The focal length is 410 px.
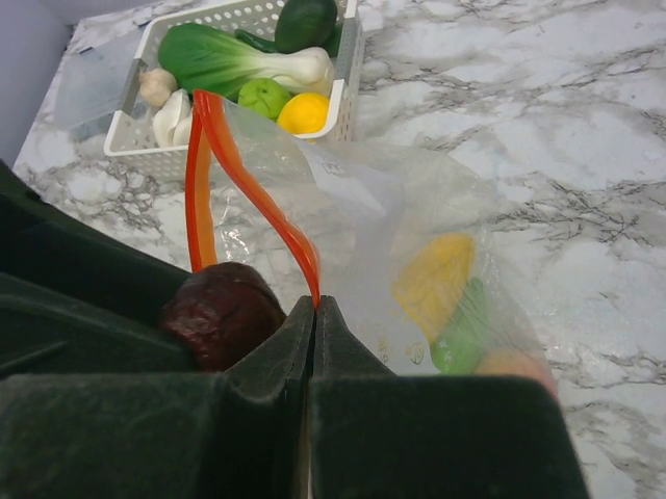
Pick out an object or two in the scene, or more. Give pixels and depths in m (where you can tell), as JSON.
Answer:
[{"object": "green ball", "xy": [261, 99], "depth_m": 0.445}, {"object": "red-orange zipper", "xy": [259, 192]}, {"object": "yellow ball", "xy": [303, 113], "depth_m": 0.411}]

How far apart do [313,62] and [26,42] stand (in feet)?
2.10

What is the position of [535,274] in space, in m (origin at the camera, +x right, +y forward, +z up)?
(0.176, 0.357, -0.020)

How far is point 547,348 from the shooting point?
13.21 inches

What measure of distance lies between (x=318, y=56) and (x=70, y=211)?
0.42 meters

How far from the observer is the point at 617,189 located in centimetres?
35.7

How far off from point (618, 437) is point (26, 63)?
1018 millimetres

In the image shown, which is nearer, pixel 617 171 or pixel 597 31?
pixel 617 171

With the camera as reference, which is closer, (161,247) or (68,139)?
(161,247)

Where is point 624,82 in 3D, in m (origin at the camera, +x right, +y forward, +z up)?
(0.277, 0.387, 0.162)

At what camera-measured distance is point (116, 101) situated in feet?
1.95

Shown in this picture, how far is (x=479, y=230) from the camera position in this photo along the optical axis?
37.8cm

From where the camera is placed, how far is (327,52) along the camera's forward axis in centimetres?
46.6

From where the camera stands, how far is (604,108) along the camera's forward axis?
0.39m

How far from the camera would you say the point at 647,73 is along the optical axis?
0.38 meters

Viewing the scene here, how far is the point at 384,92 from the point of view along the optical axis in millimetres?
477

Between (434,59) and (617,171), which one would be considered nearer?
(617,171)

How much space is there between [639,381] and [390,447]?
369 millimetres
